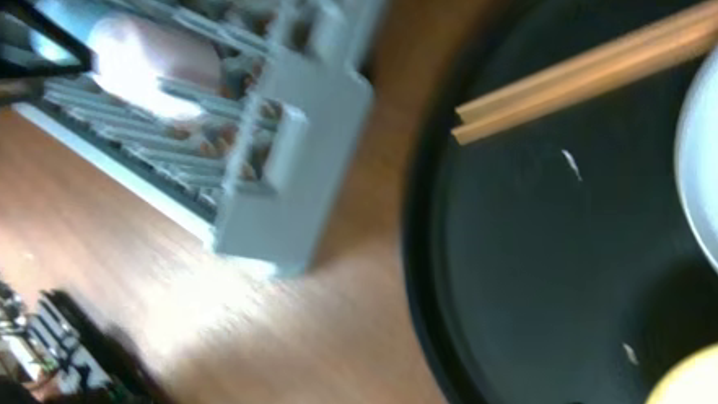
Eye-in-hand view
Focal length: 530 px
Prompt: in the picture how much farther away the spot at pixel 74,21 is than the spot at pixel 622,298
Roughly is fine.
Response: Approx. 16 centimeters.

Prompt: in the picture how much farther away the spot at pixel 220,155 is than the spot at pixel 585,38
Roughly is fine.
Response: Approx. 15 centimeters.

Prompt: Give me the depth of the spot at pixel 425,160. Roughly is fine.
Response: Approx. 37 centimeters.

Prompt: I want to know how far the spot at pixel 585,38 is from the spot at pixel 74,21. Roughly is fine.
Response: Approx. 41 centimeters.

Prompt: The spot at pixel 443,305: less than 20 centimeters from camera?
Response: No.

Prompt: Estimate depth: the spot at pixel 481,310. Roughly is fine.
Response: Approx. 35 centimeters.

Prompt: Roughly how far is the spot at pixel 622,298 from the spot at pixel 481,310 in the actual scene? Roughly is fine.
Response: Approx. 9 centimeters.

